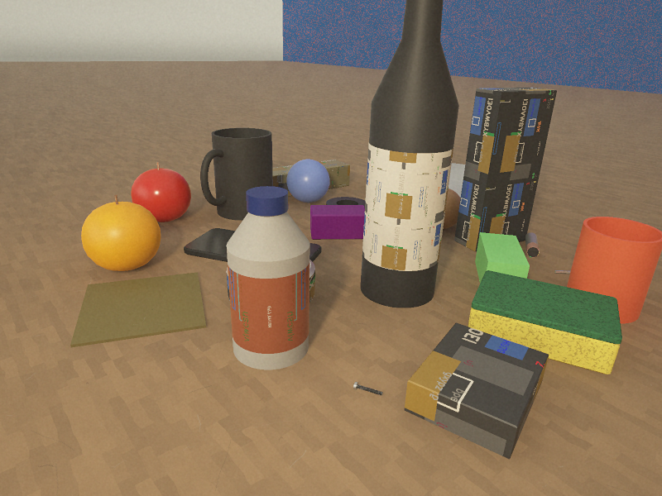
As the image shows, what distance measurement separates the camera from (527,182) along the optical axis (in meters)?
0.581

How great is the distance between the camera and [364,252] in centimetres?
46.4

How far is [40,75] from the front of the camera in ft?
8.983

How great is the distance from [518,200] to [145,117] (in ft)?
4.047

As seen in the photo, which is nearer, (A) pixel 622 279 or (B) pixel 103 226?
(A) pixel 622 279

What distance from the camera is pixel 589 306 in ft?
1.311

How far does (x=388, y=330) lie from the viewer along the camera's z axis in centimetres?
42.1

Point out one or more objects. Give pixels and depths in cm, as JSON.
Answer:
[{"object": "block", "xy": [501, 255], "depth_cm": 48.6}, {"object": "sponge", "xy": [549, 319], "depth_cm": 37.8}]

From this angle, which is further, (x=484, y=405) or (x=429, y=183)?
(x=429, y=183)

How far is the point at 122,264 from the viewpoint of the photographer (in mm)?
485

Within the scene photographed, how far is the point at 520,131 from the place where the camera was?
1.783 ft

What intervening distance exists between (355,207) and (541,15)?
10.776ft

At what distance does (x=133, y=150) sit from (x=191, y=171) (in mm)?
241

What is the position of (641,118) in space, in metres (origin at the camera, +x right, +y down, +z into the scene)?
(1.156, -0.482, 1.761)

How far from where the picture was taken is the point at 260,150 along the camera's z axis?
2.081ft

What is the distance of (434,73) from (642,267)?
0.251 meters

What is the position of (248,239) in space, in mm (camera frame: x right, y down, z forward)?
(-58, -6, 334)

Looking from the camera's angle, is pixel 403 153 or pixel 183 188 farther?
pixel 183 188
